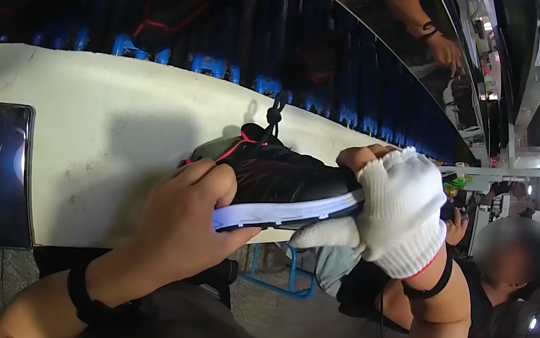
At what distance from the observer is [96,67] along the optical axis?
0.25 metres

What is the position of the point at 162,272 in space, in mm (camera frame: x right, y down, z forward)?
(-91, 91, 199)

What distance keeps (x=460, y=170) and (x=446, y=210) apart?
53.3cm

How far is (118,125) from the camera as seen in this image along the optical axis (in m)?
0.28

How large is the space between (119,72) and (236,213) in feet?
0.73

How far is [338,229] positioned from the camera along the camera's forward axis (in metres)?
0.21

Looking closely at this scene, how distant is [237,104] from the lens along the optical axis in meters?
0.39

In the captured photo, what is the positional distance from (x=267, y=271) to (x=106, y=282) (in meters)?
1.52

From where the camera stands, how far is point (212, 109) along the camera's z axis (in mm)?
361

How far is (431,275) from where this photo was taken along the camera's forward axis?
0.658ft

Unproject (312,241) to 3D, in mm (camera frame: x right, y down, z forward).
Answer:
(34, 58, 202)

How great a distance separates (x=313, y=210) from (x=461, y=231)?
2.607 ft

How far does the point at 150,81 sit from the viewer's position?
0.30 meters

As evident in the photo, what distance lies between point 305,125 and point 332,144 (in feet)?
0.34

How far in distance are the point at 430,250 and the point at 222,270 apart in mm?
382

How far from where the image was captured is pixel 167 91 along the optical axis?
1.025 feet

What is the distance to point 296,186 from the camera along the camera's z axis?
0.22 m

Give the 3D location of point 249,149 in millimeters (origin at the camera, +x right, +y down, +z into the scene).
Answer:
(-22, -21, 281)
